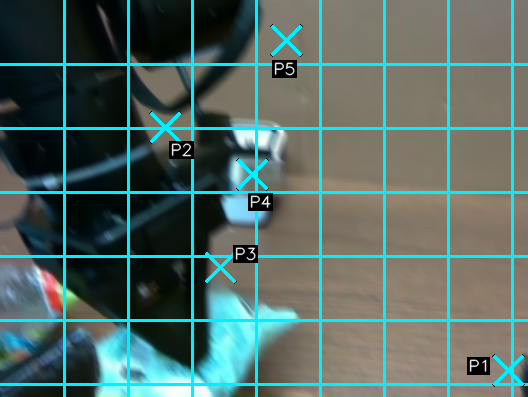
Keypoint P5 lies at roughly 58.6 centimetres from the camera.
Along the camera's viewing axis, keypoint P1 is 31.1 centimetres out.
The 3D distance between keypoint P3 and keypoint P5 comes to 32.0 centimetres.
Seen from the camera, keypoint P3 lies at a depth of 45.2 centimetres.
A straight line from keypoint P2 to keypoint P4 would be 48.0 centimetres long.
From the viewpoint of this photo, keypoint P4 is 25.6 centimetres away.
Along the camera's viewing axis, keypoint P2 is 70.3 centimetres out.
